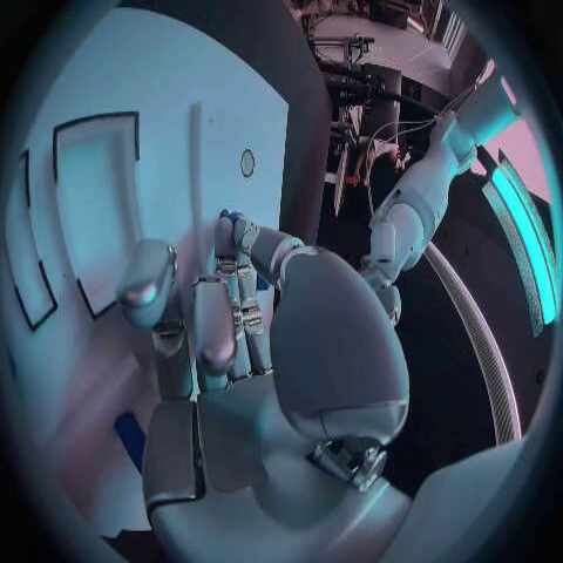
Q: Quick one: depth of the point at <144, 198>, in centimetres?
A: 6.7 centimetres
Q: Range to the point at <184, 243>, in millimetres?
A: 104 millimetres
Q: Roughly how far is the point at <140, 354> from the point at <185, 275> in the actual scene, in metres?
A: 0.060 metres
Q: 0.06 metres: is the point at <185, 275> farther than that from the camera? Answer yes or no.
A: yes
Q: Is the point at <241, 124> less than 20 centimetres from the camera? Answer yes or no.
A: yes
